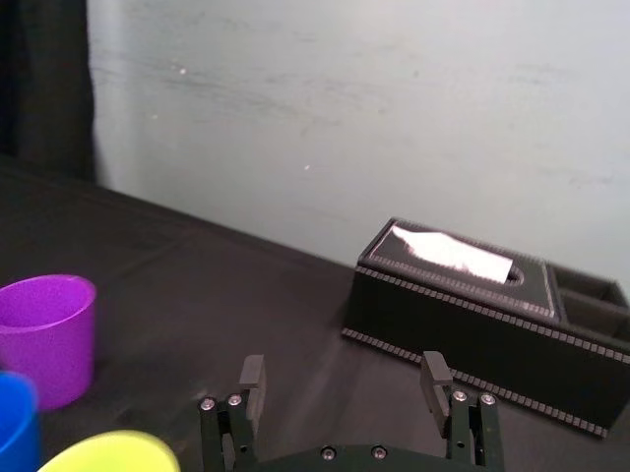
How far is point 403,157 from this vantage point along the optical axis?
70.9 centimetres

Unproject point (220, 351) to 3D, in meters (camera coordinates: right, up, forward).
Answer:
(-0.091, -0.101, 0.357)

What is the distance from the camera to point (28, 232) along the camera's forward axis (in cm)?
49.3

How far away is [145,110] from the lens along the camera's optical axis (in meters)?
0.908

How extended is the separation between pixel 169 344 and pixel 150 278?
0.377ft

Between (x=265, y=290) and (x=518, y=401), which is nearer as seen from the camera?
(x=518, y=401)

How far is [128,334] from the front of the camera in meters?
0.358

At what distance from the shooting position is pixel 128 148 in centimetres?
97.4

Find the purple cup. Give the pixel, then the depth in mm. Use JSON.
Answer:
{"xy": [44, 335], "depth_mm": 241}

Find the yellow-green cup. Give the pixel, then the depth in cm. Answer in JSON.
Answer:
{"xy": [109, 453], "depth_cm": 17.9}

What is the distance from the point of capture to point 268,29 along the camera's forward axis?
72.2 centimetres

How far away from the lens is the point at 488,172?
65.9cm

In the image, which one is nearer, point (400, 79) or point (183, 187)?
point (400, 79)

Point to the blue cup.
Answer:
[15,424]

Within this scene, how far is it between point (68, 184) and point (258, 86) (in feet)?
1.278

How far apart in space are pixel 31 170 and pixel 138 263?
1.273 ft

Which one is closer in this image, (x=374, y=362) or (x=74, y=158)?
(x=374, y=362)

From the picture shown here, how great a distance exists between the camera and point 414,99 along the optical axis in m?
0.665

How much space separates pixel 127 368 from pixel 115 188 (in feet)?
2.803

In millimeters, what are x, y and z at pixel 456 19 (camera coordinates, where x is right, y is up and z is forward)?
(214, 349, 599)
